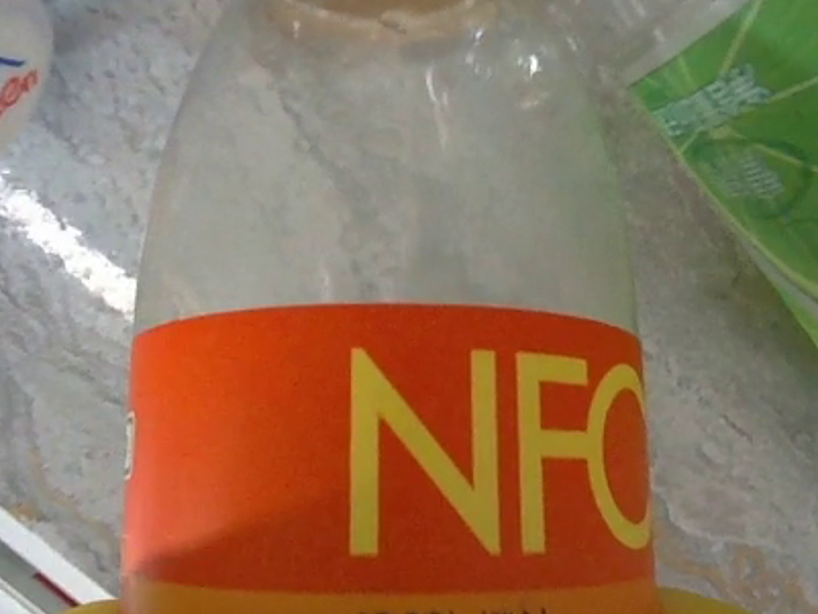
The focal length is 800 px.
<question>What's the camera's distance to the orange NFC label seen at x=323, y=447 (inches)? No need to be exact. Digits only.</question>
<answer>3</answer>
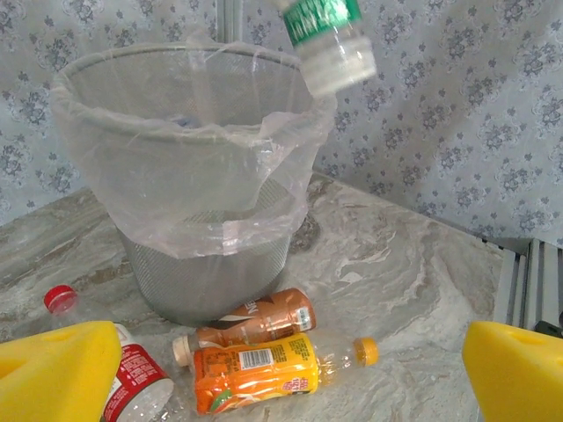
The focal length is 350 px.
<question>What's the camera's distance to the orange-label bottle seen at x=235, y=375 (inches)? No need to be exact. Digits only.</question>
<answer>13</answer>
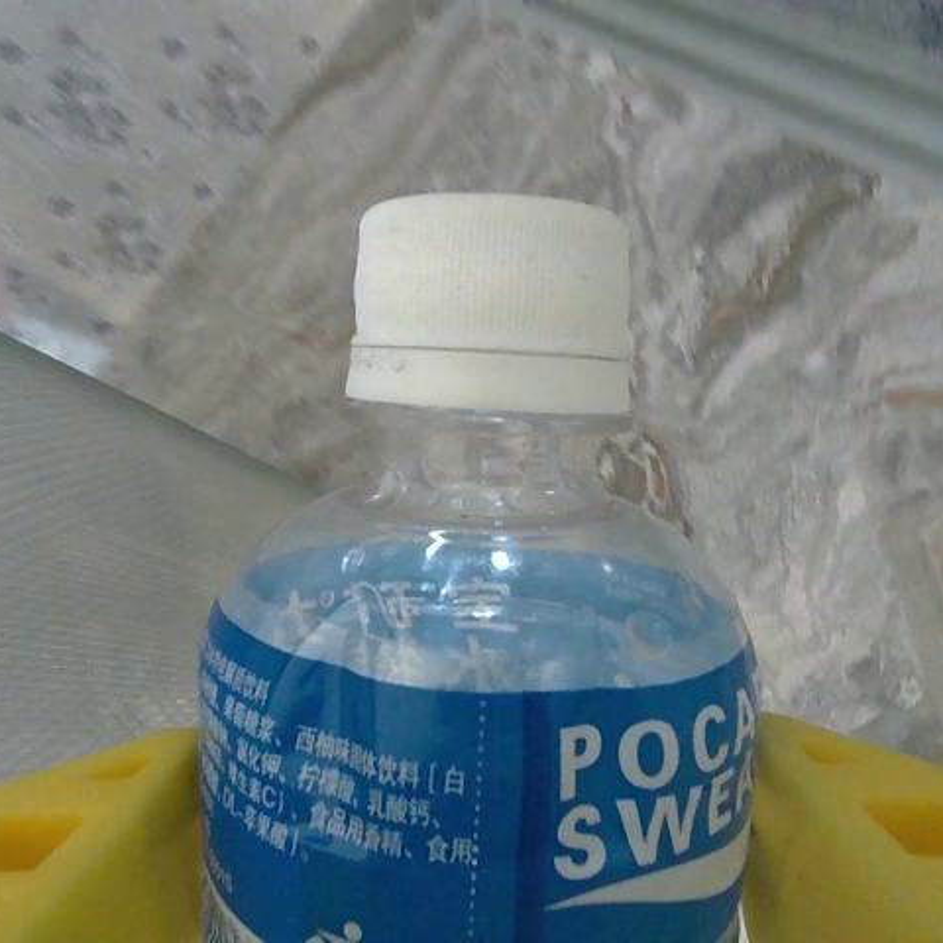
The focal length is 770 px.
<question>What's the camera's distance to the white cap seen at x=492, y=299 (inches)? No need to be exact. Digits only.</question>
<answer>3</answer>
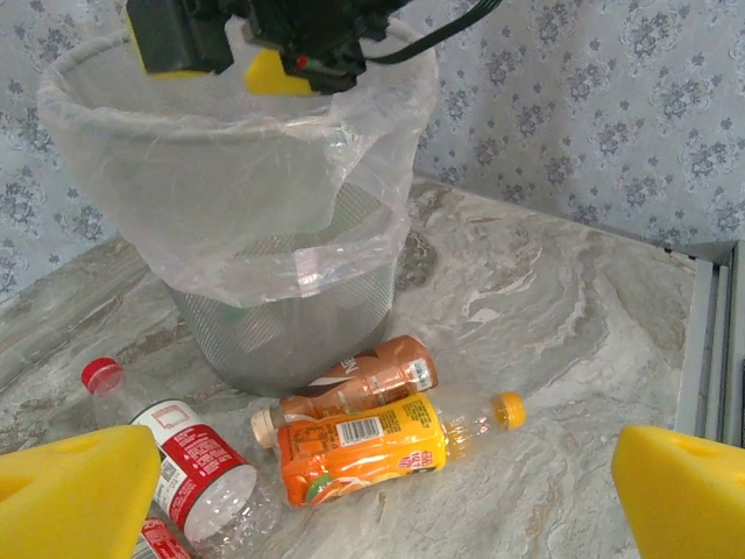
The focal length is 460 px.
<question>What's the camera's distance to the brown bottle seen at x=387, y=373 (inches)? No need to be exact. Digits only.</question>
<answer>15</answer>
